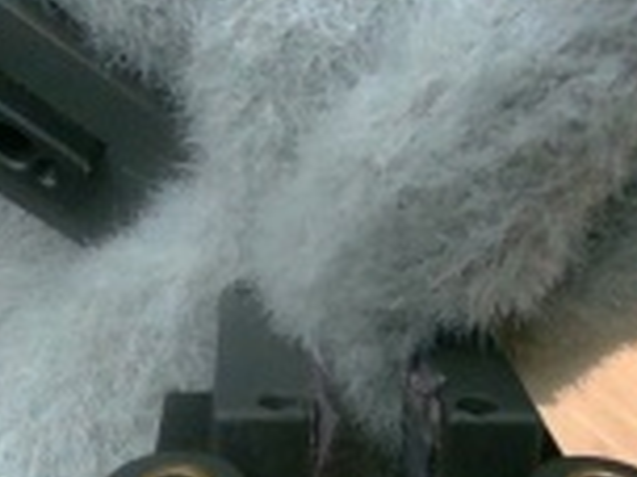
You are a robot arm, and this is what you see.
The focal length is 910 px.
Guess how far the spot at [94, 412] is from the lens. Tell me briefly.
Answer:
Close to 115 mm.
Find the real distance, not the image one, between the spot at [85, 56] and the spot at [94, 412]. Answer in a sentence.
Answer:
It's about 47 mm.
the depth at the spot at [345, 60]? Tell me briefly.
Answer:
102 mm from the camera.
Give me the range from the camera to the spot at [111, 94]. Answer in a sentence.
Answer:
I'd estimate 92 mm.
Length of the straight line joining the spot at [345, 60] and the spot at [500, 391]? Tell me briefly.
Answer:
approx 41 mm
camera to the spot at [433, 453] distance pls
Tell me briefly.
Answer:
Roughly 78 mm from the viewpoint.
